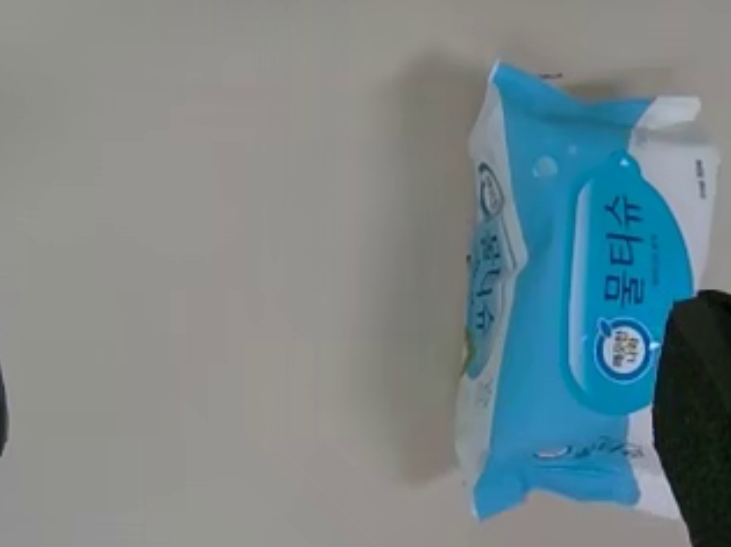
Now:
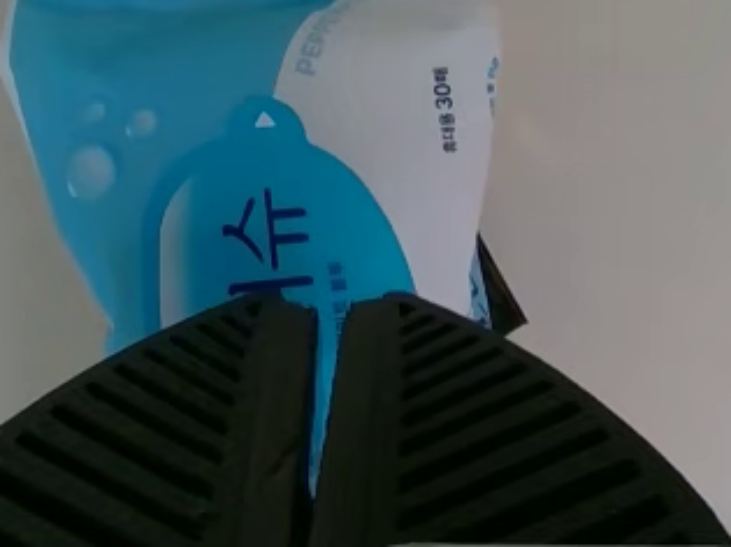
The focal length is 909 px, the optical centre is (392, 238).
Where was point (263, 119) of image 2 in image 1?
[624, 161]
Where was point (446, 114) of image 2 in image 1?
[701, 181]
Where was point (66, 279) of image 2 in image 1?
[432, 262]
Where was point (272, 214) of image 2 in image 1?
[626, 205]
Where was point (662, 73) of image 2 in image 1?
out of view
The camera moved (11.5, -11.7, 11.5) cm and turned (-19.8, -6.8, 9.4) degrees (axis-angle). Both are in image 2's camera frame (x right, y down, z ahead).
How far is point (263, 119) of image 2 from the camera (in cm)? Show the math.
Same point in image 1: (624, 161)
Lens distortion: small
With the camera's turn undone = (624, 161) rotated by (19.8, 6.8, -9.4) degrees = (729, -243)
Shift in x = 729 - 263 = 466 px
Pixels from centre = 729 - 392 = 337 px
Depth = (focal length × move right - pixels from centre × move ahead) / shift = (909 × 11.5 - 337 × 11.5) / 466 = (10453.5 - 3875.5) / 466 = 6578 / 466 = 14.1 cm
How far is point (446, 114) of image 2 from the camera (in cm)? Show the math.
Same point in image 1: (701, 181)
Lens distortion: small
With the camera's turn undone = (701, 181) rotated by (19.8, 6.8, -9.4) degrees = (822, -237)
Shift in x = 822 - 446 = 376 px
Pixels from centre = 822 - 392 = 430 px
Depth = (focal length × move right - pixels from centre × move ahead) / shift = (909 × 11.5 - 430 × 11.5) / 376 = (10453.5 - 4945) / 376 = 5508.5 / 376 = 14.7 cm
